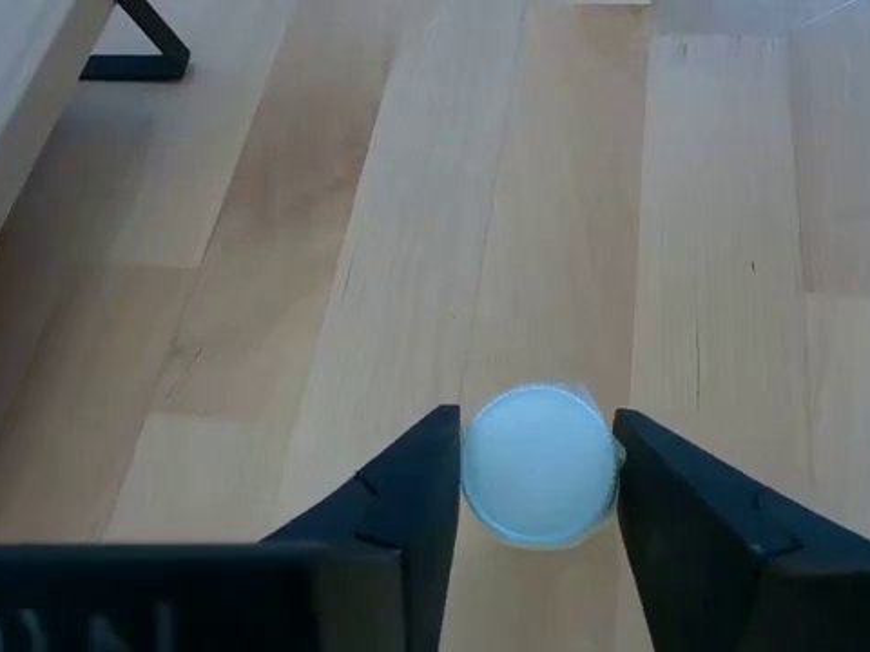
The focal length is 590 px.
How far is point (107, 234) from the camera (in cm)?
20.2
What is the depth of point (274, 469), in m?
0.164
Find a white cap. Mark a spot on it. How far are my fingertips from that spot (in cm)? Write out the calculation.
Where the fingertips would meet: at (541, 433), depth ≈ 11.0 cm
White cap: at (541, 460), depth ≈ 9.7 cm
Ahead = object depth − fingertip depth = 9.7 − 11.0 = -1.3 cm
Right of the fingertips ≈ -0.1 cm
Down from the fingertips ≈ 0.2 cm
Distance = √(ahead² + right² + down²) = √((-1.3)² + (-0.1)² + 0.2²) = 1.3 cm
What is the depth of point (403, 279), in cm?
18.3
